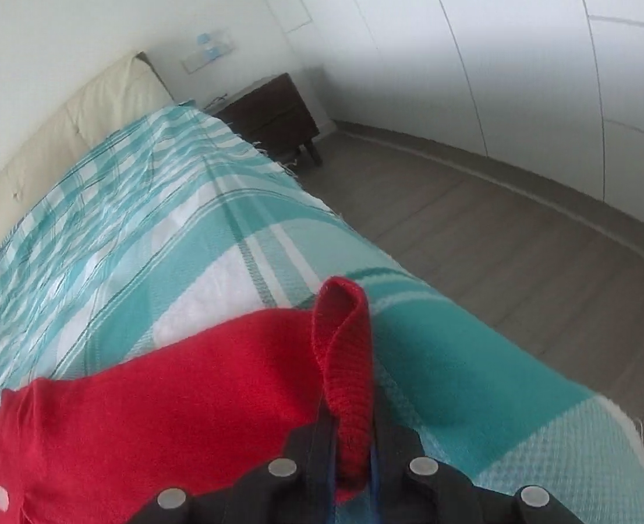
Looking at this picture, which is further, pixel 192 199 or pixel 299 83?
pixel 299 83

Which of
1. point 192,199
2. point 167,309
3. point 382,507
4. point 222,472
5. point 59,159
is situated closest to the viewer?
point 382,507

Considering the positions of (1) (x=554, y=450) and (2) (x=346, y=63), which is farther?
(2) (x=346, y=63)

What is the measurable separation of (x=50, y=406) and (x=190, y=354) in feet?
0.563

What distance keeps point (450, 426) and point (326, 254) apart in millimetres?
107

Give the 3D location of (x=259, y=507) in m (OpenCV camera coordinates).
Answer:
(-0.013, 0.048, 0.058)

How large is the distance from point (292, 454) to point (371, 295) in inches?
3.27

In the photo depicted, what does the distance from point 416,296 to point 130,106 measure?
157.6cm

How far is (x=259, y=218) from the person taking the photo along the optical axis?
0.237 meters

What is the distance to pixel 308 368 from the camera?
0.422 ft

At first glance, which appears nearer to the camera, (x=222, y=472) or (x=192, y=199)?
(x=222, y=472)

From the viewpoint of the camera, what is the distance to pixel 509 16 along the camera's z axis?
1.730 feet

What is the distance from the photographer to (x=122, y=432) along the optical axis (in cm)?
15.9

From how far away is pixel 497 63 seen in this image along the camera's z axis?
655 mm

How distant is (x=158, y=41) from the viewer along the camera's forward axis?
1.332m

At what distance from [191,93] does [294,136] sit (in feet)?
1.896

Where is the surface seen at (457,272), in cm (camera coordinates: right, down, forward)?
(31.0, 2.0, 78.3)

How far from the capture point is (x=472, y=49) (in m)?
0.692

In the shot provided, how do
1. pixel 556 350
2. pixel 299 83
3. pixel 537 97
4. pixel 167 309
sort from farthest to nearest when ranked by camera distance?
pixel 299 83 > pixel 537 97 > pixel 556 350 > pixel 167 309

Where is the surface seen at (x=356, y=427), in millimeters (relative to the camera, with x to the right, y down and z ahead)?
(9, 44, 89)

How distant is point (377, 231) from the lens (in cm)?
102.9

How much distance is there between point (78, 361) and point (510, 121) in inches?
36.77

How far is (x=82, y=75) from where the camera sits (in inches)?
48.63
